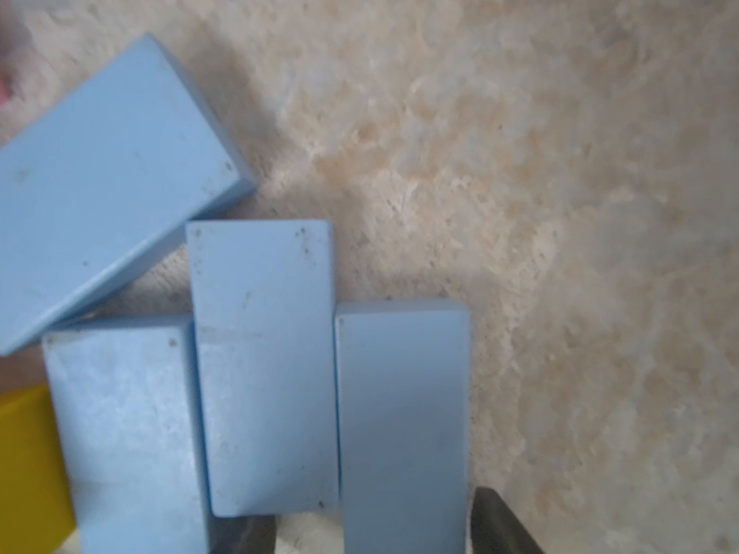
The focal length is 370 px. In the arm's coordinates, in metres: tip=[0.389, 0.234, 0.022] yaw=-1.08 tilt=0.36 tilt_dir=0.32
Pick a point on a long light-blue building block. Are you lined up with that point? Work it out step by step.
Long light-blue building block: pixel (262, 264)
Where the gripper would land: (375, 505)
Gap right in the picture ≈ -0.023 m
Gap up in the picture ≈ 0.058 m
Picture right, in the arm's axes = (cos(yaw), sin(yaw)) = (cos(-1.08), sin(-1.08)) = (0.471, -0.882)
Picture up, in the arm's axes = (-sin(yaw), cos(yaw)) = (0.882, 0.471)
Move = gap right × picture right + gap up × picture up = -0.023 × (0.471, -0.882) + 0.058 × (0.882, 0.471) = (0.040, 0.048) m
Goal = tip + move = (0.389, 0.234) + (0.040, 0.048) = (0.429, 0.282) m
Distance to move = √(0.040² + 0.048²) = 0.062 m
Lined up (within 0.02 m)? 0.062 ≥ 0.02, so no
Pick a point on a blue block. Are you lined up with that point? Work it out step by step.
Blue block: pixel (390, 506)
Where the gripper would land: (375, 505)
Gap right in the picture ≈ 0.003 m
Gap up in the picture ≈ 0.008 m
Picture right, in the arm's axes = (cos(yaw), sin(yaw)) = (cos(-1.08), sin(-1.08)) = (0.471, -0.882)
Picture up, in the arm's axes = (-sin(yaw), cos(yaw)) = (0.882, 0.471)
Move = gap right × picture right + gap up × picture up = 0.003 × (0.471, -0.882) + 0.008 × (0.882, 0.471) = (0.008, 0.001) m
Goal = tip + move = (0.389, 0.234) + (0.008, 0.001) = (0.397, 0.235) m
Distance to move = √(0.008² + 0.001²) = 0.008 m
Lined up (within 0.02 m)? 0.008 < 0.02, so yes
